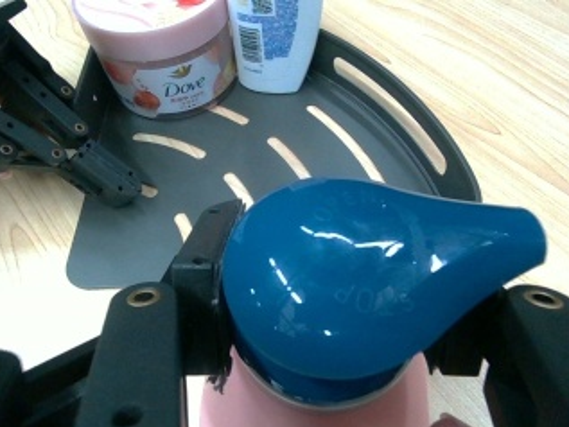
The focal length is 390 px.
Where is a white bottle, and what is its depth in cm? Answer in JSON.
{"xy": [275, 24], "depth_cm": 23.5}
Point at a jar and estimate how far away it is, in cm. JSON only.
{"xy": [160, 40], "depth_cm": 22.0}
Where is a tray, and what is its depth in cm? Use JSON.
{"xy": [350, 130], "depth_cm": 26.5}
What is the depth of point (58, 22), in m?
0.351
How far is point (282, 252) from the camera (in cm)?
6.7
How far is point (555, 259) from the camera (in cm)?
21.2
